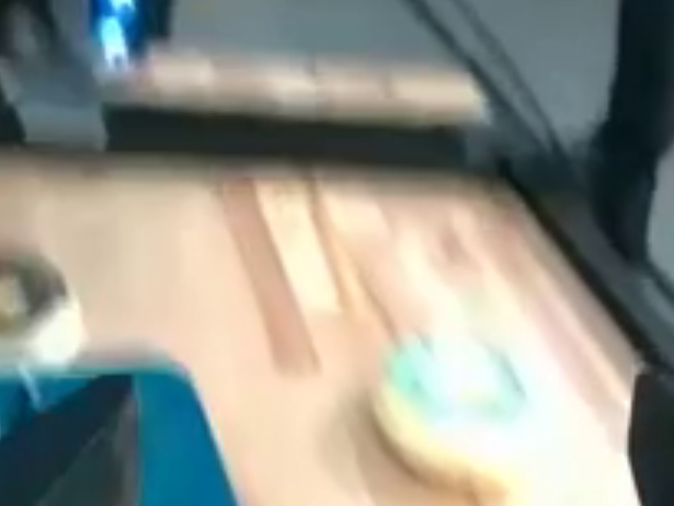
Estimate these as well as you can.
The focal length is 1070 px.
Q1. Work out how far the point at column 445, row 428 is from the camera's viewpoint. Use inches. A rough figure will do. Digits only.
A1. 18

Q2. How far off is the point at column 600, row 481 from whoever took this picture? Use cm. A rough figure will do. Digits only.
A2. 50

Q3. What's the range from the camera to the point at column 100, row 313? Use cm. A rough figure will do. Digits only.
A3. 53

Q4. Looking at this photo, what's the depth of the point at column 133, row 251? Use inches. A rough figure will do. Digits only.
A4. 23

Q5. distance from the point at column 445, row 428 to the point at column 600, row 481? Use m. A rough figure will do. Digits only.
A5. 0.09

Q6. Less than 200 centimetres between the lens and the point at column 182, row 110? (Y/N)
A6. Y.

